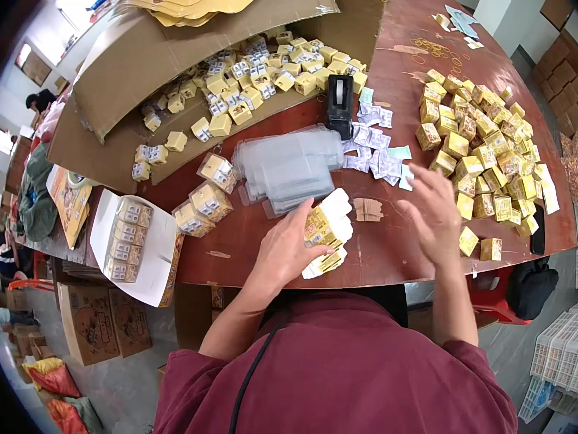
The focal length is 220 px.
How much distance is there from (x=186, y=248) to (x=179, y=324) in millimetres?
471

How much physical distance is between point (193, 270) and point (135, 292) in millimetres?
171

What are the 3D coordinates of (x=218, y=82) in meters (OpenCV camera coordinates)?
(-0.181, -0.330, 0.457)

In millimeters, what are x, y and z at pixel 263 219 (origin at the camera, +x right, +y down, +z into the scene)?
(-52, 4, 452)

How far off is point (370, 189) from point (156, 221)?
0.510 meters

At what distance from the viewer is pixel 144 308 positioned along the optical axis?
1089mm

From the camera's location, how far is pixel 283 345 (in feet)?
0.767

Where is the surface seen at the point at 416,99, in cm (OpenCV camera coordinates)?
(32.7, -31.3, 45.3)

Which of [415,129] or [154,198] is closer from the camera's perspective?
[415,129]

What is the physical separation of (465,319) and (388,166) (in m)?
0.341

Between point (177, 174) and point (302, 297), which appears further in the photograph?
point (177, 174)

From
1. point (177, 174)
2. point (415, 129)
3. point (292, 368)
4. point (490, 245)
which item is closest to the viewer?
point (292, 368)

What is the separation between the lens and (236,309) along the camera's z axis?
0.314 meters

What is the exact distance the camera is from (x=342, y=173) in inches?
17.80

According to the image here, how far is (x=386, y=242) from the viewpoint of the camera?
1.356 feet

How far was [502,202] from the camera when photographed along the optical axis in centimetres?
31.0

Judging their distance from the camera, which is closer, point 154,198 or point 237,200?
point 237,200

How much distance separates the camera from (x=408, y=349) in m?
0.204

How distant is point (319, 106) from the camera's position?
0.492 meters

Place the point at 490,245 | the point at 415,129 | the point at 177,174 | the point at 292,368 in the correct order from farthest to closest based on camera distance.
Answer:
the point at 177,174, the point at 415,129, the point at 490,245, the point at 292,368

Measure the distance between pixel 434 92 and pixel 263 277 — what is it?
0.573 m

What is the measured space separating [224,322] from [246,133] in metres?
0.422

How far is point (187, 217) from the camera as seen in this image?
0.398 metres
